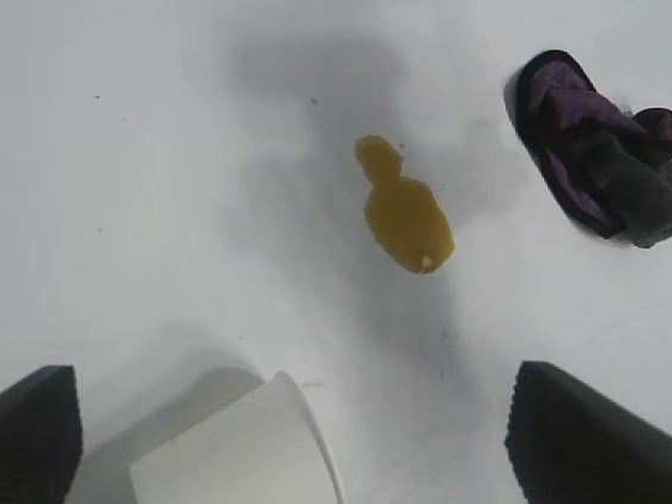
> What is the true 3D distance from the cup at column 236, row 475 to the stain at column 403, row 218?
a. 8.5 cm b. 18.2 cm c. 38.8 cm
b
